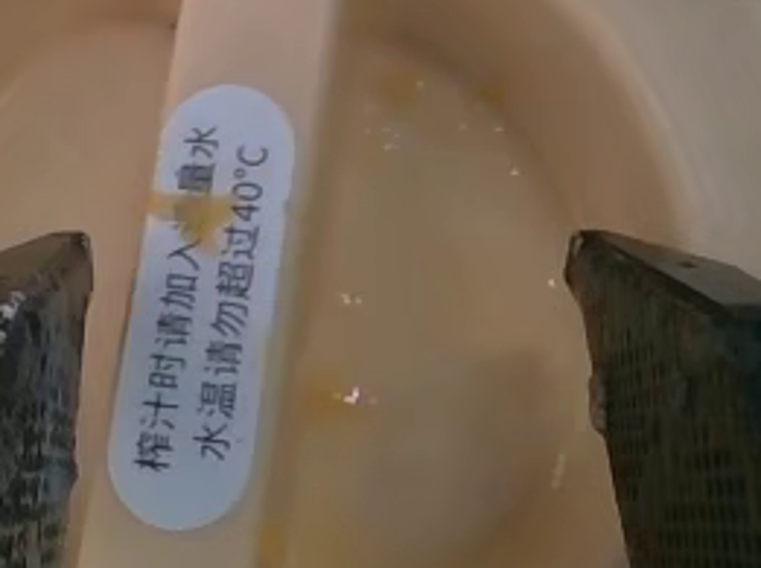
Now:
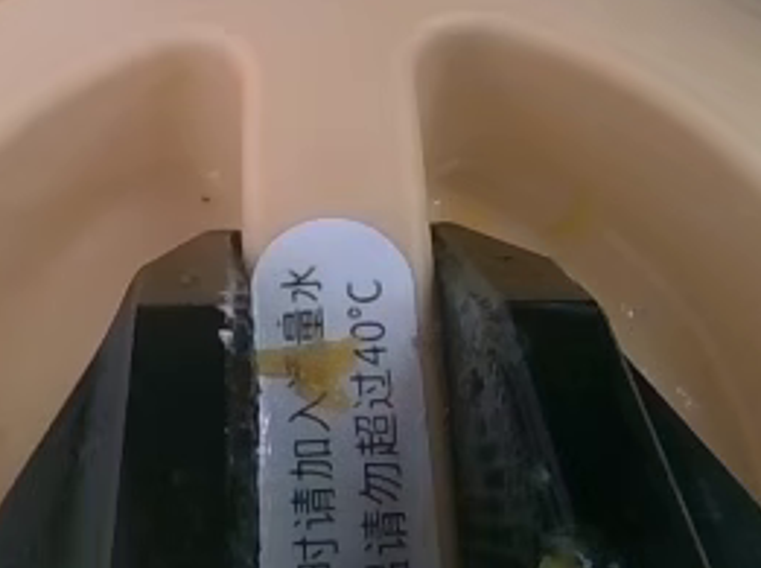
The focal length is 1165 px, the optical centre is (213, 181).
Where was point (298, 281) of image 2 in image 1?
moved
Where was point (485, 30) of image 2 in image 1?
moved
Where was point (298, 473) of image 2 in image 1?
moved
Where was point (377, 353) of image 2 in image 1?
moved
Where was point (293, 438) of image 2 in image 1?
moved
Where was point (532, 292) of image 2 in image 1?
on the gripper
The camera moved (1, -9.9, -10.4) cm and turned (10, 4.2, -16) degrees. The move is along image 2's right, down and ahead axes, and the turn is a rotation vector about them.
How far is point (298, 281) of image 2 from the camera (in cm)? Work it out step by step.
Same point in image 1: it moved, so can't triangulate
Estimated depth ≈ 8.8 cm
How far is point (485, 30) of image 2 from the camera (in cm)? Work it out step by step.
Same point in image 1: it moved, so can't triangulate
Estimated depth ≈ 11.0 cm
